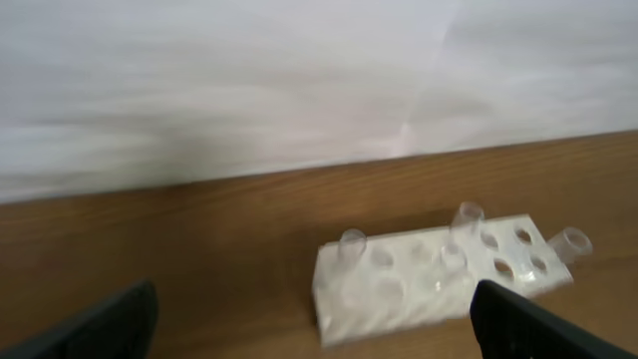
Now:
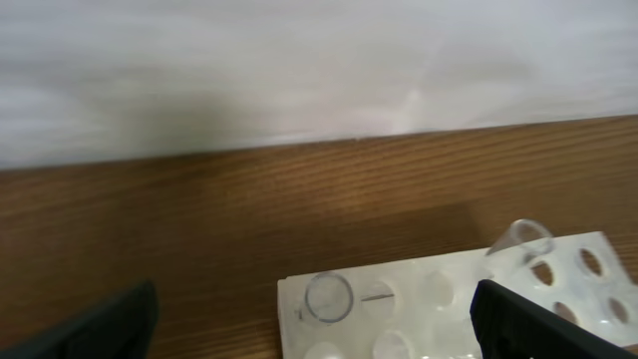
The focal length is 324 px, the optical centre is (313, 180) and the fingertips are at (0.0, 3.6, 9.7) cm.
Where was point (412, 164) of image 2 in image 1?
[407, 179]
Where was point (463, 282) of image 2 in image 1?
[437, 249]
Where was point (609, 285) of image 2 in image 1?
[534, 248]
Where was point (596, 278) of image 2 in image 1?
[525, 244]
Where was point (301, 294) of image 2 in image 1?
[334, 250]
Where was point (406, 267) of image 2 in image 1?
[399, 241]
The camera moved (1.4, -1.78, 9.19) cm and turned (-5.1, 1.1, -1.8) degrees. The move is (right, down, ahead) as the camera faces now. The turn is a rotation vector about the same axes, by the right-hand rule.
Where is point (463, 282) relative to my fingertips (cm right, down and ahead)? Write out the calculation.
Same point in image 1: (437, 249)
Lens distortion: small
Without the rotation = (437, 249) rotated by (5.1, -1.1, 1.8) degrees = (426, 223)
Shift in y = 223 − 282 = -59 px
Pixels from centre = 223 − 180 = 43 px
Depth = (focal length × move down − pixels from centre × move ahead) / shift = (324 × (-1.78) − 43 × 9.19) / (-59) = (-576.72 − 395.17) / (-59) = -971.89 / (-59) = 16.5 cm
Right of the camera = (x − centre x) × depth / focal length = (463 − 313) × 16.5 / 324 = 7.6 cm
Down from the camera = (y − centre y) × depth / focal length = (282 − 180) × 16.5 / 324 = 5.2 cm
From the fingertips = (right, down, depth) − fingertips = (7.6, 5.2, 16.5) − (0.0, 3.6, 9.7) = (7.6, 1.6, 6.8) cm
If I closed now, would that point be between the fingertips? no
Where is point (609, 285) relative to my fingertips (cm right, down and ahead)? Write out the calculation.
Same point in image 1: (534, 248)
Lens distortion: small
Without the rotation = (534, 248) rotated by (5.1, -1.1, 1.8) degrees = (520, 224)
Shift in x = 520 − 609 = -89 px
Pixels from centre = 520 − 313 = 207 px
Depth = (focal length × move right − pixels from centre × move ahead) / shift = (324 × 1.4 − 207 × 9.19) / (-89) = (453.6 − 1902.33) / (-89) = -1448.73 / (-89) = 16.3 cm
Right of the camera ≈ 15.1 cm
Down from the camera ≈ 5.3 cm
From the fingertips = (right, down, depth) − fingertips = (15.1, 5.3, 16.3) − (0.0, 3.6, 9.7) = (15.1, 1.7, 6.6) cm
If I closed now, would that point be between the fingertips? no
